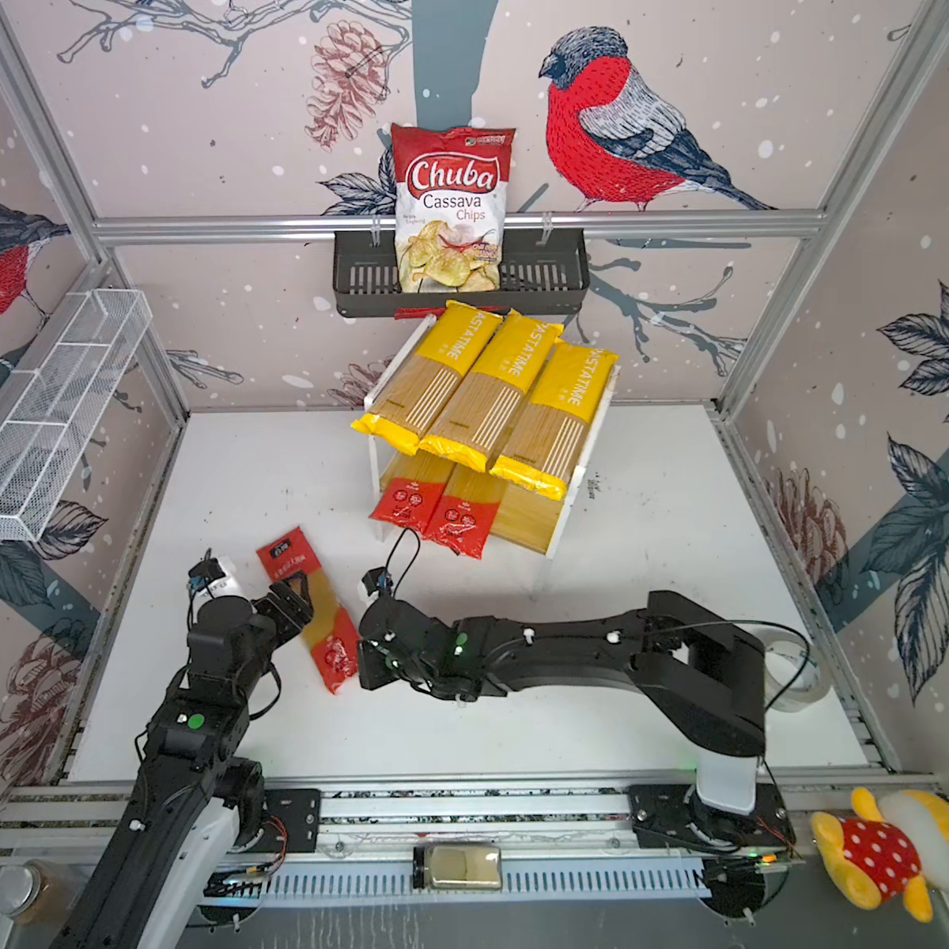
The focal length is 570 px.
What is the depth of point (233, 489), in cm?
111.0
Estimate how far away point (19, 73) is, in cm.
76.6
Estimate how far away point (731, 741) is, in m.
0.472
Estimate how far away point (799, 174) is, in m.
0.904
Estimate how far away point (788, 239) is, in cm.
99.0
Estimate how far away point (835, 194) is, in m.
0.904
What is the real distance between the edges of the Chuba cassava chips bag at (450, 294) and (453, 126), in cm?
24.3
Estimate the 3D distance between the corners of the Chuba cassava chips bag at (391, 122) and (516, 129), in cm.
18.6
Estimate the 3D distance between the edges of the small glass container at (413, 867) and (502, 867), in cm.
10.6
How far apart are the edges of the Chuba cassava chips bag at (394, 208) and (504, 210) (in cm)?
16.8
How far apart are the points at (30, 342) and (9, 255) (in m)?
0.120
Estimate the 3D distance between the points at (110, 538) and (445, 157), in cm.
85.4
